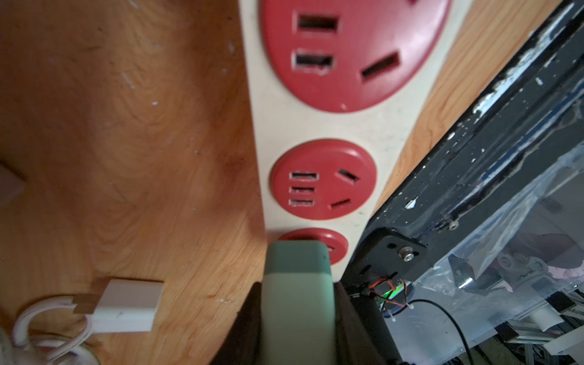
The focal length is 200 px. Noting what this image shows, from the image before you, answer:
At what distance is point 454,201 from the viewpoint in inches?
7.12

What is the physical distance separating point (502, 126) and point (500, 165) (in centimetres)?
3.9

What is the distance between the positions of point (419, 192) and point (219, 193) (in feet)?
0.504

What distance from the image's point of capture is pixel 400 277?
192 millimetres

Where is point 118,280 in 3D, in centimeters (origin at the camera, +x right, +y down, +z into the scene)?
(-12.9, 7.0, 14.9)

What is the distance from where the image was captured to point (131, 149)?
10.5 cm

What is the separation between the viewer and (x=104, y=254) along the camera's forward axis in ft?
0.449

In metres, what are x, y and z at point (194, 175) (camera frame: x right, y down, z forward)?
(-0.058, -0.001, 0.119)

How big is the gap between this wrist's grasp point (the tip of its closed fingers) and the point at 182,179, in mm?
85

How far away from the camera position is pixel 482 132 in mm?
145

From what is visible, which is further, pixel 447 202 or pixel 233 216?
pixel 447 202

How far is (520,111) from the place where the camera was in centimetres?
14.2

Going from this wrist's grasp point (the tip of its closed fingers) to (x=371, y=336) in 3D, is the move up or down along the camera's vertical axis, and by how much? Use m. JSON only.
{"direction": "down", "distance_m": 0.085}

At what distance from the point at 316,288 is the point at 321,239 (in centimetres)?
1.7

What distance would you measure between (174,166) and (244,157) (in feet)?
0.127

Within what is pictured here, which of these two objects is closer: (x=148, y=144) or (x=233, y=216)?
(x=148, y=144)

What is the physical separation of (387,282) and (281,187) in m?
0.185

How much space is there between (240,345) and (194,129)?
0.090m

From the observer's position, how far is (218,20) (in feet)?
0.277

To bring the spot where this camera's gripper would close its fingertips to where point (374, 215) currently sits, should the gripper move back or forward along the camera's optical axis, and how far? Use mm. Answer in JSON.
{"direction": "forward", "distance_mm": 77}

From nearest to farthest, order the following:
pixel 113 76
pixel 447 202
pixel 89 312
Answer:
pixel 113 76, pixel 89 312, pixel 447 202

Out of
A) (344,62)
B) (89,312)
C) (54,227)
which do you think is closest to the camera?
(344,62)

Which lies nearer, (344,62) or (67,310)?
(344,62)

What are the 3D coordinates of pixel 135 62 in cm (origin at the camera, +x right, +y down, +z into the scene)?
(-6.8, -4.6, 8.6)

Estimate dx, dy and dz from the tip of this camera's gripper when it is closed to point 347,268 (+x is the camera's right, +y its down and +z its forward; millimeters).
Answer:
(50, 30, 97)

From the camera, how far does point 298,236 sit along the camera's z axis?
0.083m

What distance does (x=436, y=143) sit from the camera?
14.1cm
